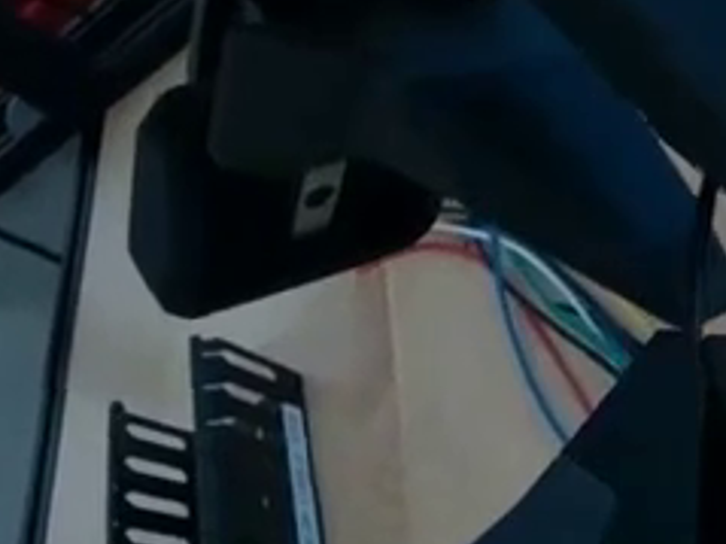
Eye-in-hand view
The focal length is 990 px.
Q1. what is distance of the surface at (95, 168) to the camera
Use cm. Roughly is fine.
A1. 60

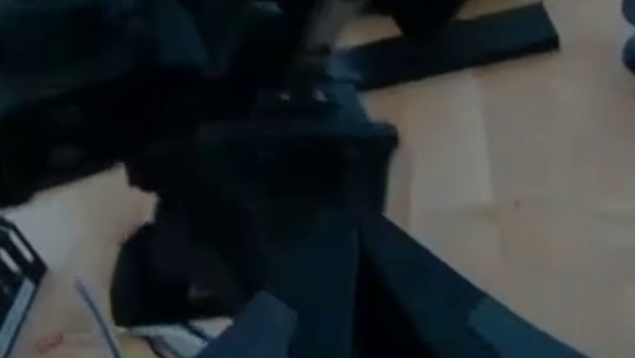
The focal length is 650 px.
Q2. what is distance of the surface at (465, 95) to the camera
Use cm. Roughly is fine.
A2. 41

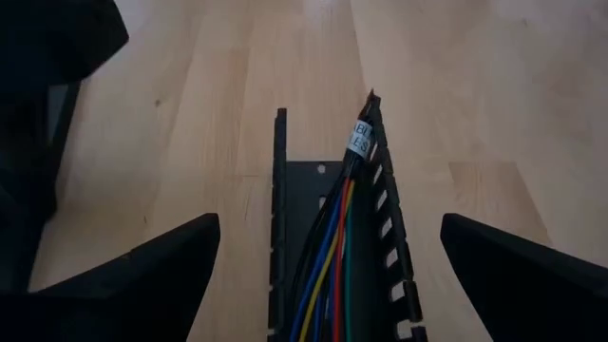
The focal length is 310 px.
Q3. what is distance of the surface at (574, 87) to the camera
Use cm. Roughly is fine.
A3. 22

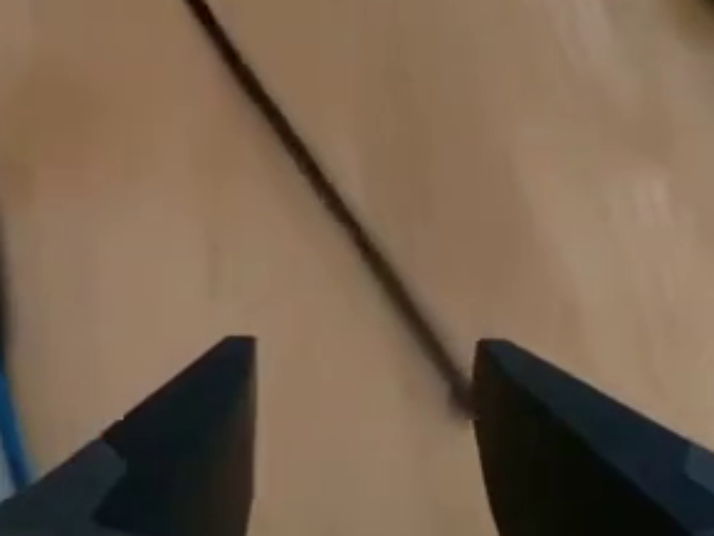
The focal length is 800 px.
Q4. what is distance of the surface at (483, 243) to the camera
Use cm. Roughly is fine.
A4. 21

